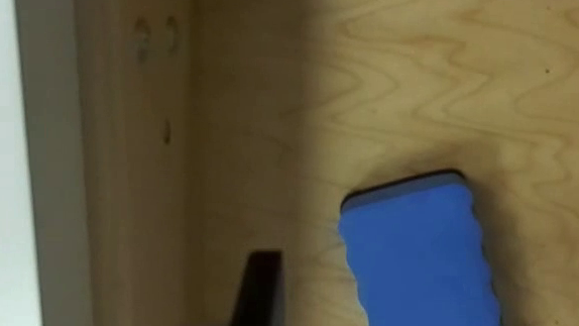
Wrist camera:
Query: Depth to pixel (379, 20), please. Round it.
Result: 29 cm
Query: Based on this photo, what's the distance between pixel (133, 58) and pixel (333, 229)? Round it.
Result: 14 cm
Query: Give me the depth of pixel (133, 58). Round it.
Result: 20 cm
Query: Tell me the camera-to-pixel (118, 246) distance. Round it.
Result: 19 cm
